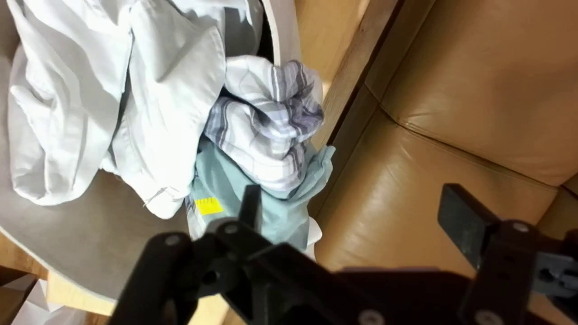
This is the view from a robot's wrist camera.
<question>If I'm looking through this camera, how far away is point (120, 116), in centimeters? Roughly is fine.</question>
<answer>41</answer>
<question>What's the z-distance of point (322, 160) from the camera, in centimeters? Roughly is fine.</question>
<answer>36</answer>
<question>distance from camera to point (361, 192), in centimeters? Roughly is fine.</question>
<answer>80</answer>
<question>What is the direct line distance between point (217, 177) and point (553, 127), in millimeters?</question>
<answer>735</answer>
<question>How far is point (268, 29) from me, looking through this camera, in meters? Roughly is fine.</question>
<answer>0.37</answer>
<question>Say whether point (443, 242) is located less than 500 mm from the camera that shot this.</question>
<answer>nope</answer>
